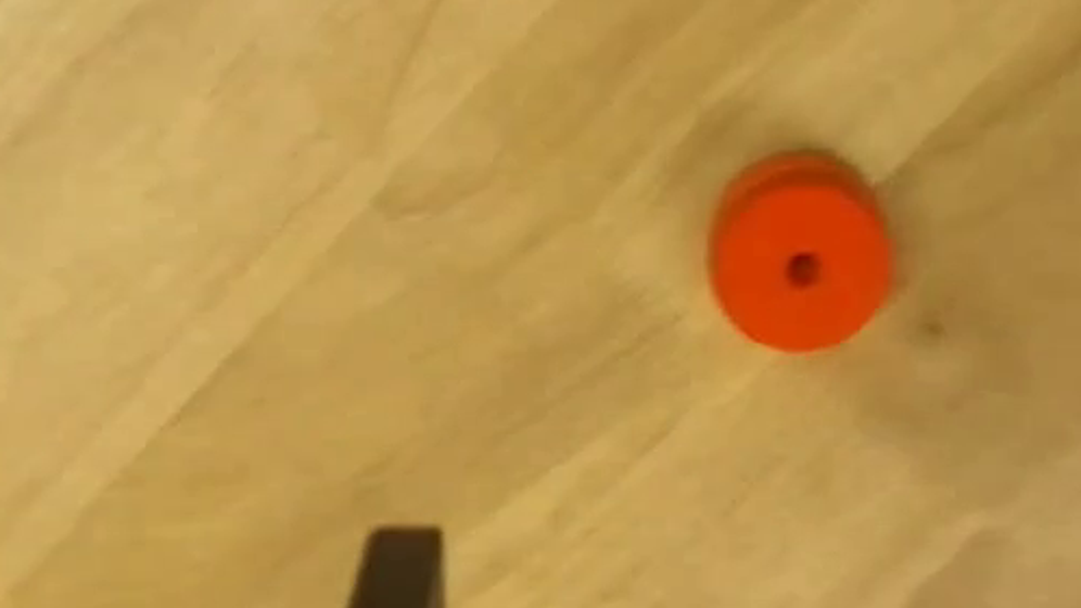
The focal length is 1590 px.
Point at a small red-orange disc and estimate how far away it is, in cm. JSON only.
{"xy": [797, 246], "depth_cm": 32.2}
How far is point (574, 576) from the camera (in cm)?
36.7
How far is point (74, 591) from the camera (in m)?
0.362
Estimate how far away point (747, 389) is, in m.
0.354
